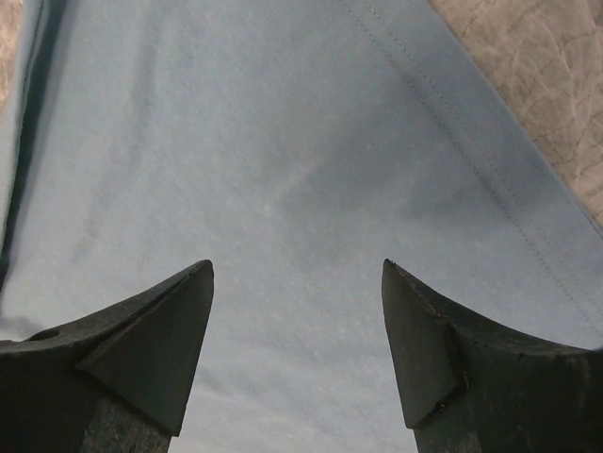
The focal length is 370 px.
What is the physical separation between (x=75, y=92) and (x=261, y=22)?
110 mm

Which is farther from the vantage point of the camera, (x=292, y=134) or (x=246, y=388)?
(x=246, y=388)

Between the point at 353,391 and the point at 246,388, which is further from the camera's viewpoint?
the point at 246,388

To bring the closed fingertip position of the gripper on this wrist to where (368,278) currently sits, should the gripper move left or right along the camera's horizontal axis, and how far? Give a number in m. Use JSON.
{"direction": "right", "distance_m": 0.036}

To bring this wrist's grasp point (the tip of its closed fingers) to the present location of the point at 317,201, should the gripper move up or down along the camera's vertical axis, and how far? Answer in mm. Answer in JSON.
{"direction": "up", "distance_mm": 30}

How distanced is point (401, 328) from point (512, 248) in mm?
84

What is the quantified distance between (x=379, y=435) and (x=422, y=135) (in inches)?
7.12

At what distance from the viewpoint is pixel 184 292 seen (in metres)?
0.115

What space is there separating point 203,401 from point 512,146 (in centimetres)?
24.5

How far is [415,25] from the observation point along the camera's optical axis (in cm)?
14.4

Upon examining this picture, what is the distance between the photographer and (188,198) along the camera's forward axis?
0.199 m

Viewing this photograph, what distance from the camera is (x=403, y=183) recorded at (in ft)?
0.549

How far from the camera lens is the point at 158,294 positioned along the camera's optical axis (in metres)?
0.105

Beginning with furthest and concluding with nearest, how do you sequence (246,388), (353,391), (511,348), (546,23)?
(246,388), (353,391), (546,23), (511,348)

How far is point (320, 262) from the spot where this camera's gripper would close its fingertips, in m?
0.045

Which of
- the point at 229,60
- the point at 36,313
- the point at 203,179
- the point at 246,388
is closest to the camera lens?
the point at 229,60

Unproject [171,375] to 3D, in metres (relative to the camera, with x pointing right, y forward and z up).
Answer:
(-0.039, 0.105, -0.043)

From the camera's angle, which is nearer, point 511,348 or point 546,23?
point 511,348

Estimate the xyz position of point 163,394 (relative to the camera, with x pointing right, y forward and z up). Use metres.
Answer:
(-0.040, 0.100, -0.046)

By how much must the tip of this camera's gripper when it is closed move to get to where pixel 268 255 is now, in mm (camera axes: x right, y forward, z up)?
(-16, 50, 2)

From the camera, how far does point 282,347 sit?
22.1 cm

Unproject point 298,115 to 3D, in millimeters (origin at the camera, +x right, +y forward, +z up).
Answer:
(-5, 168, 49)

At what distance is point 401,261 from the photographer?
0.181m

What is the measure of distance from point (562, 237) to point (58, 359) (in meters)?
0.180

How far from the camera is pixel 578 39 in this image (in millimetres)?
133

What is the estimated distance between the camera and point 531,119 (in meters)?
0.145

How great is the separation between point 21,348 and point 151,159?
151 mm
